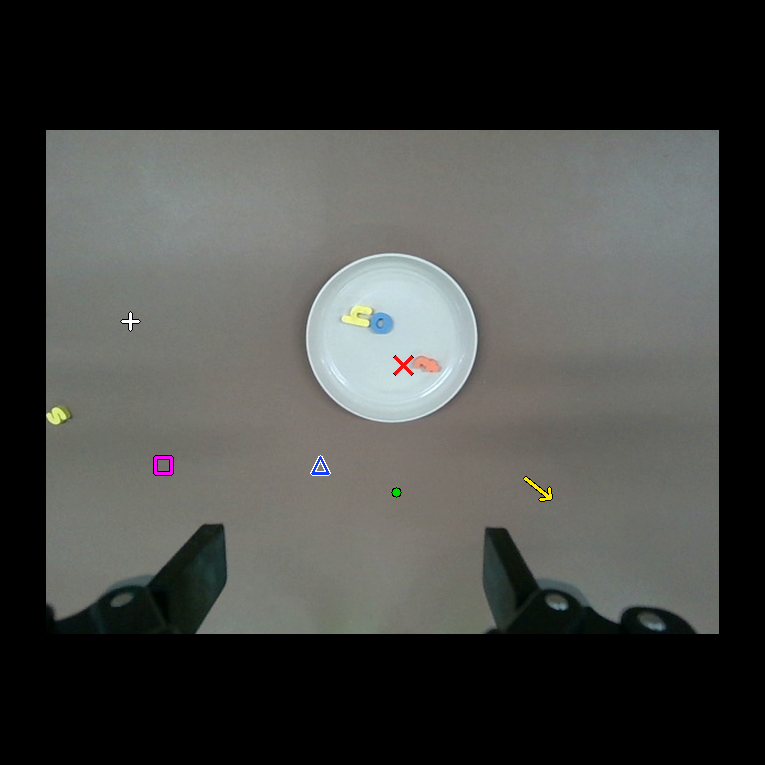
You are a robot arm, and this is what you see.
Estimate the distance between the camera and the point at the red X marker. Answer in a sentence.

I'd estimate 537 millimeters.

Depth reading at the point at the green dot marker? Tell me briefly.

584 millimeters or so.

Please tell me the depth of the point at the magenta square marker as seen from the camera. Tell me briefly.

589 millimeters.

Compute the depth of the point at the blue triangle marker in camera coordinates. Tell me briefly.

Looks like 579 millimeters.

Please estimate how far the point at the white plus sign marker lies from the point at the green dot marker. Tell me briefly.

Close to 399 millimeters.

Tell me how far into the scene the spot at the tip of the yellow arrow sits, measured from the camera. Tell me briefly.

Roughly 576 millimeters from the viewpoint.

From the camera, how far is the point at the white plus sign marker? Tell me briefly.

About 541 millimeters from the camera.

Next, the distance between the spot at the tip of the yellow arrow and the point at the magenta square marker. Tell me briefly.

Best guess: 515 millimeters.

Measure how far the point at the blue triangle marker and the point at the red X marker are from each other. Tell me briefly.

roughly 173 millimeters

